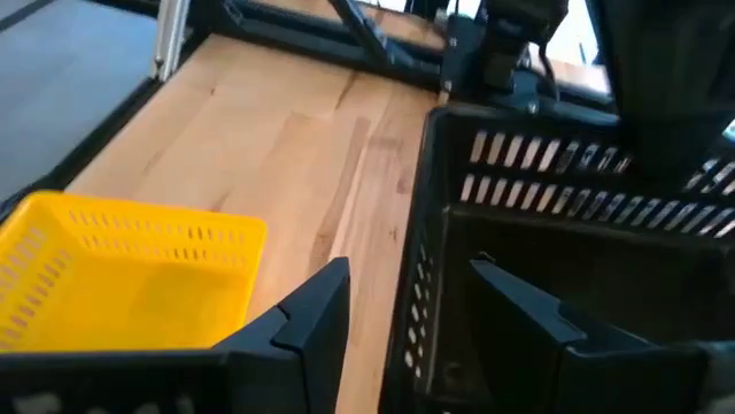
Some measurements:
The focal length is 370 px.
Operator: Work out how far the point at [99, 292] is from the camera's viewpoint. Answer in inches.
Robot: 10.3 in
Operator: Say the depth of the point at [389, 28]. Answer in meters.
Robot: 0.558 m
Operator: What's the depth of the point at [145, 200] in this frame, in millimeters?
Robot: 317 mm
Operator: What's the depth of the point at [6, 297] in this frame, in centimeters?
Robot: 22.1 cm
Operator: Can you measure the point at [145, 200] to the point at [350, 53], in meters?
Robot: 0.302 m
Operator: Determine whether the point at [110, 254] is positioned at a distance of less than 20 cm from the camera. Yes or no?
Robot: No
